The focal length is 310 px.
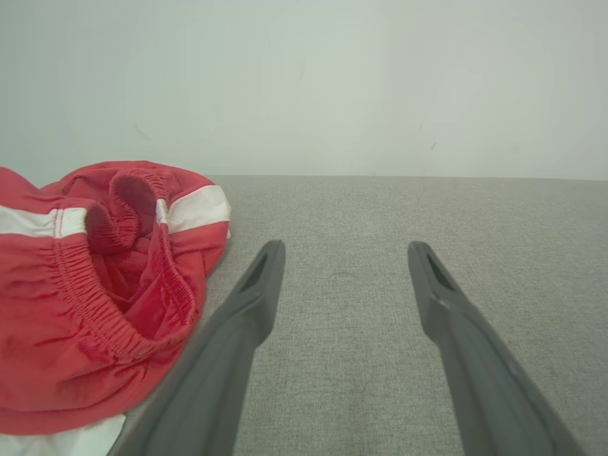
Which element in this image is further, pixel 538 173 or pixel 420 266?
pixel 538 173

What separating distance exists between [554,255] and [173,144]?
2.194ft

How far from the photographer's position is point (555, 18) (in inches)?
19.88

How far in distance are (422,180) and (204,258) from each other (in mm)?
334

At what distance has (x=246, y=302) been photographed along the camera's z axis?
3.12 inches

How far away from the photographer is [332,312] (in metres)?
0.23

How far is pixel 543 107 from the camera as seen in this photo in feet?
1.89

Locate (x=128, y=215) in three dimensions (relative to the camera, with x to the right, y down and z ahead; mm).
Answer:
(-142, -10, 262)

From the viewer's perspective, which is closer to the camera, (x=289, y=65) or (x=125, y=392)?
(x=125, y=392)

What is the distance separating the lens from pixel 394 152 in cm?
64.1

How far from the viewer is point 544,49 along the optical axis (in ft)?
1.74

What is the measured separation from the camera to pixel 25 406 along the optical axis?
6.02 inches

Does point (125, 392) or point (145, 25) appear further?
point (145, 25)

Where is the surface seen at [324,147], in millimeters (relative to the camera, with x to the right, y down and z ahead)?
(44, -167, 645)

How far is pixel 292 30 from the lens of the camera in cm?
54.9

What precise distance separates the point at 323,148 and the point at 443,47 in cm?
28.8

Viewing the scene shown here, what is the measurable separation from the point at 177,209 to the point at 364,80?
1.523 feet

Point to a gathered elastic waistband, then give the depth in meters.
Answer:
[88, 284], 0.180 meters
